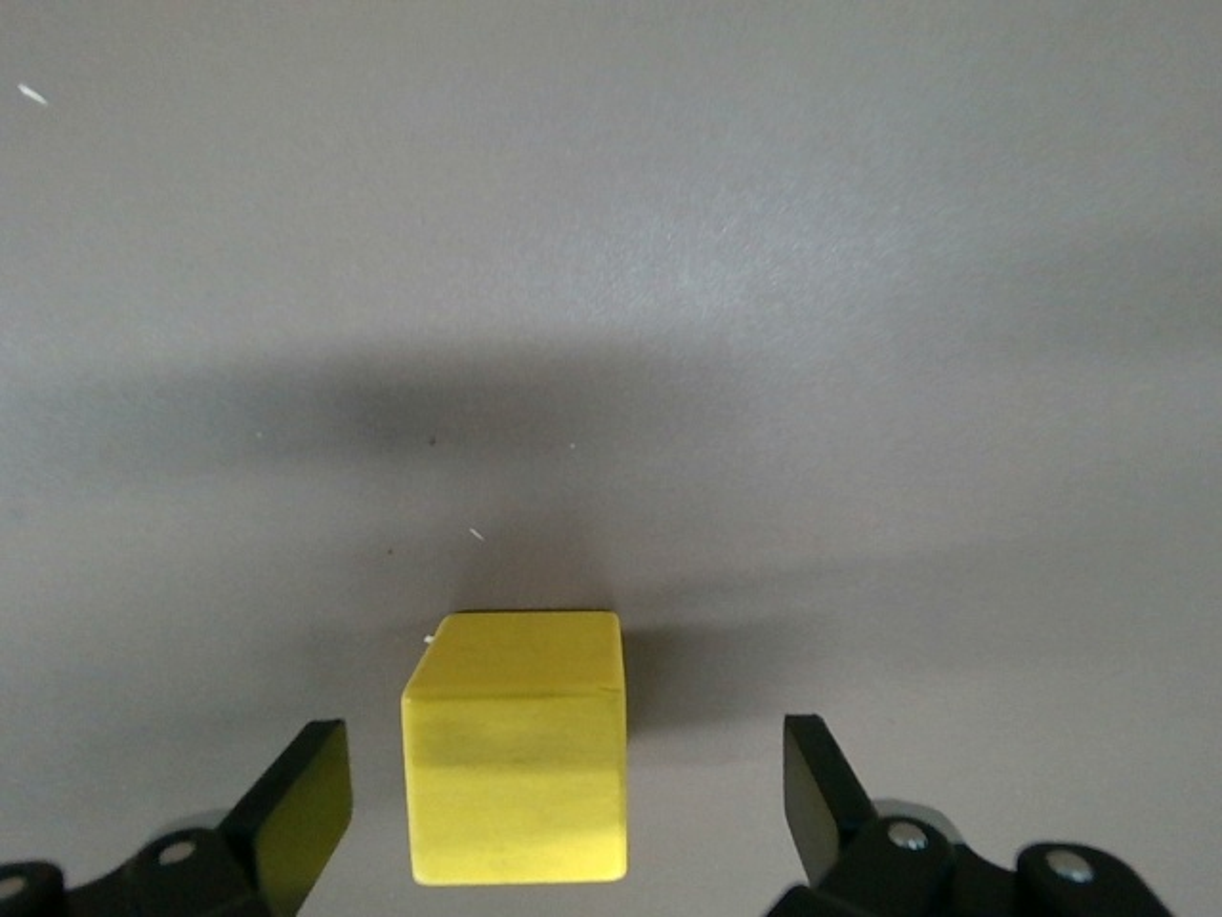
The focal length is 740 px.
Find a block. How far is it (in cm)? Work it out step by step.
Position in the image: (516, 721)
Opposite edges: (405, 747), (625, 747)
Apparent size = 625 − 405 = 220 px
True size ≈ 4.9 cm
Distance from the camera = focal length × true size ÷ apparent size = 740 × 4.9 ÷ 220 = 16.5 cm
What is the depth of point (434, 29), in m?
0.18
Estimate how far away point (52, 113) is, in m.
0.19
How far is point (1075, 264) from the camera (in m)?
0.20
